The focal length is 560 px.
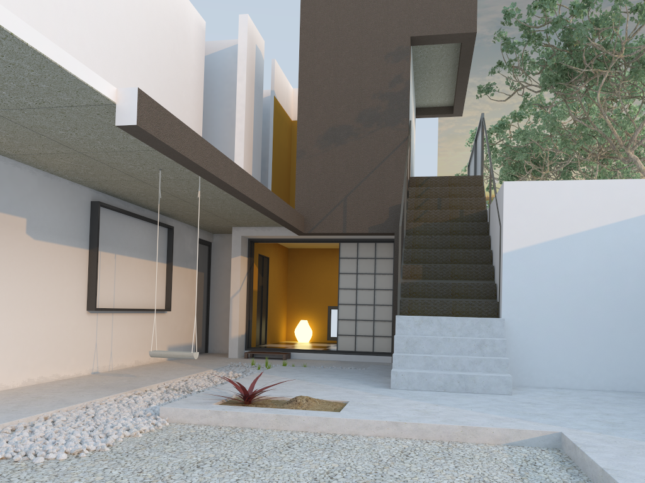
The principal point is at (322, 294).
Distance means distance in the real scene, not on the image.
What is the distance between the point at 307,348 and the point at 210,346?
70.2 inches

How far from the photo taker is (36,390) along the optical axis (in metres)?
5.27

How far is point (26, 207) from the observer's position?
18.0ft

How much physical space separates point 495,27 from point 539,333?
17.7 meters

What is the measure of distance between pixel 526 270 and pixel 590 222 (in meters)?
0.83

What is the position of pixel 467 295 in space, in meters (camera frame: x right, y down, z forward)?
(1.72, 0.02, 6.58)

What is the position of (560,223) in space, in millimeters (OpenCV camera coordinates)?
(2578, -762, 6012)

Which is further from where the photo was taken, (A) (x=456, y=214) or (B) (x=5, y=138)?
(A) (x=456, y=214)

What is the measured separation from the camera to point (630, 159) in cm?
769

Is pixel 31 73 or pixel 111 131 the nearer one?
pixel 31 73

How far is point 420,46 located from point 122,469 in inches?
332

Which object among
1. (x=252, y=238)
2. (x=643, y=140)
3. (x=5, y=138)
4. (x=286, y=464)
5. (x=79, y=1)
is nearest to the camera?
(x=286, y=464)

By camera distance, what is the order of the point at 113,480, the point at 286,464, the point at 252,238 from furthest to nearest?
the point at 252,238, the point at 286,464, the point at 113,480

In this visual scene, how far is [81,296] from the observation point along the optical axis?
6.37m

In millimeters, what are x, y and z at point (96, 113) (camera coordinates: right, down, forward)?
(-1604, -1284, 3951)

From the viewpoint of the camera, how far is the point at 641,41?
7.92m

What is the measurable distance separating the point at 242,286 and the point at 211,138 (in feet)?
9.82

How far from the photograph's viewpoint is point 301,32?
8.86m

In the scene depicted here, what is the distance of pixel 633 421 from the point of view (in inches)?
163

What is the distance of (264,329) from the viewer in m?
10.7

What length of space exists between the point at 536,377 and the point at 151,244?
536 centimetres

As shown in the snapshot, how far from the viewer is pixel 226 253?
10166 millimetres
